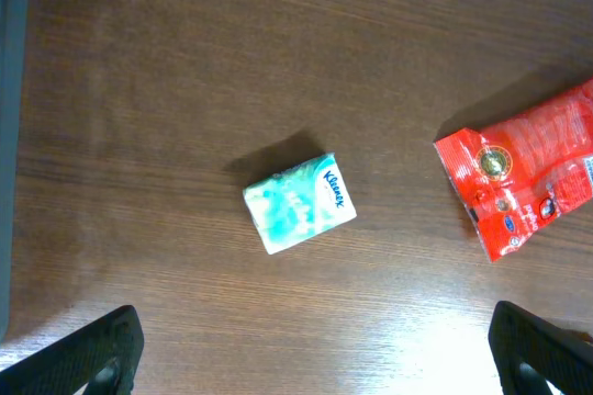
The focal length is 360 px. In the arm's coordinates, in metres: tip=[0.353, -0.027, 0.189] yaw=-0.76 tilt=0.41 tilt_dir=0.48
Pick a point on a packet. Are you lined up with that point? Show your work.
Packet: at (299, 202)
Going straight down, the gripper lands at: (284, 228)
Gap right in the picture ≈ 0.011 m
Gap up in the picture ≈ 0.019 m
Picture right, in the arm's axes = (cos(yaw), sin(yaw)) = (cos(-0.76), sin(-0.76)) = (0.725, -0.689)
Picture up, in the arm's axes = (-sin(yaw), cos(yaw)) = (0.689, 0.725)
Move = gap right × picture right + gap up × picture up = 0.011 × (0.725, -0.689) + 0.019 × (0.689, 0.725) = (0.021, 0.006) m
New position = tip + move = (0.353, -0.027) + (0.021, 0.006) = (0.374, -0.021) m
Distance to move = √(0.021² + 0.006²) = 0.022 m
Lined up (within 0.02 m)? 0.022 ≥ 0.02, so no
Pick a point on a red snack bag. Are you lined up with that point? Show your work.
Red snack bag: at (528, 168)
Going straight down, the gripper lands at: (284, 228)
Gap right in the picture ≈ 0.200 m
Gap up in the picture ≈ 0.047 m
Picture right, in the arm's axes = (cos(yaw), sin(yaw)) = (cos(-0.76), sin(-0.76)) = (0.725, -0.689)
Picture up, in the arm's axes = (-sin(yaw), cos(yaw)) = (0.689, 0.725)
Move = gap right × picture right + gap up × picture up = 0.200 × (0.725, -0.689) + 0.047 × (0.689, 0.725) = (0.177, -0.104) m
New position = tip + move = (0.353, -0.027) + (0.177, -0.104) = (0.530, -0.131) m
Distance to move = √(0.177² + (-0.104)²) = 0.205 m
Lined up (within 0.02 m)? 0.205 ≥ 0.02, so no
